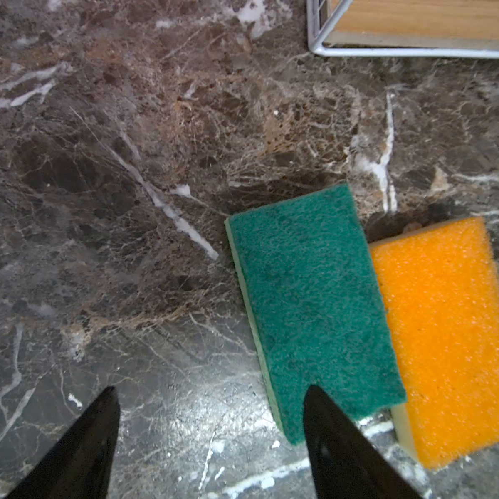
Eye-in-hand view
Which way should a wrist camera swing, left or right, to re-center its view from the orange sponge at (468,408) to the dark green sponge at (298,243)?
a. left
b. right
a. left

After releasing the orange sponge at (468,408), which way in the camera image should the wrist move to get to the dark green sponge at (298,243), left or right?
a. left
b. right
a. left

